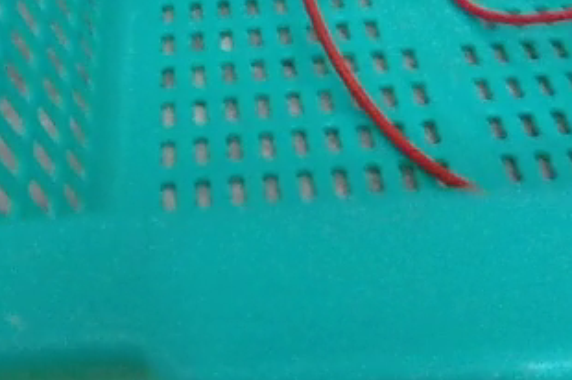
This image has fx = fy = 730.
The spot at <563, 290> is 11 cm above the floor.
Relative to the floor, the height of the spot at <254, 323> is 11 cm.
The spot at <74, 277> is 11 cm above the floor.
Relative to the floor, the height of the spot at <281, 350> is 11 cm.
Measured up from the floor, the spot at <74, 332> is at 11 cm.
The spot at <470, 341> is 11 cm above the floor.
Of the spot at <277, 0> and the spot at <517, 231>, the spot at <277, 0> is lower.
